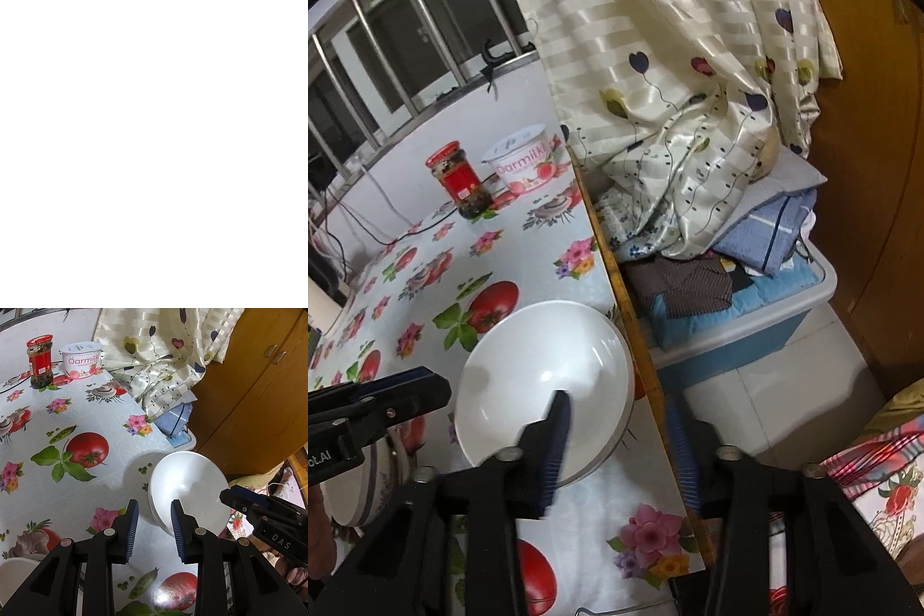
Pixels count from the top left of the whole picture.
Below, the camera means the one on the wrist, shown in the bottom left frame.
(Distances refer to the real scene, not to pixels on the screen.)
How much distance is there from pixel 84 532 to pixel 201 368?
1.731 feet

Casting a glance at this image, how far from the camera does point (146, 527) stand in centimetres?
17.6

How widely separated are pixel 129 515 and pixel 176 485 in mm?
98

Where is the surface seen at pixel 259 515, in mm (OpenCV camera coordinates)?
(99, 49, 103)

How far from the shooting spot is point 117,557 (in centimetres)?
6.3

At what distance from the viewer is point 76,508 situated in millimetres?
160

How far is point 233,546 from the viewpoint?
0.206 feet

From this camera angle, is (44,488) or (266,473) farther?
(266,473)

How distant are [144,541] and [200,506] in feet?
0.280

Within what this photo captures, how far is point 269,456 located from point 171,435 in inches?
21.87

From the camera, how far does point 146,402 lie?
1.585 feet

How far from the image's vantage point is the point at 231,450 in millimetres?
805

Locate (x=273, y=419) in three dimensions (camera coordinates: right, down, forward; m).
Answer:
(0.599, -0.219, 0.525)

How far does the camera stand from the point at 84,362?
263mm

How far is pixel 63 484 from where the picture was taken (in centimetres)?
16.9

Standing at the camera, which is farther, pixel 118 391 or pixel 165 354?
pixel 165 354

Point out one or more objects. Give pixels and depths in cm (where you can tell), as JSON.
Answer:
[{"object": "wooden cabinet", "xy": [273, 379]}, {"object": "red-lidded jar", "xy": [40, 362]}, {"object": "white bowl", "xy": [190, 490], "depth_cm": 18.8}, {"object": "flowered tablecloth", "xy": [59, 426], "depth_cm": 21.1}, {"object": "yogurt tub", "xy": [82, 360], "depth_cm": 25.3}]
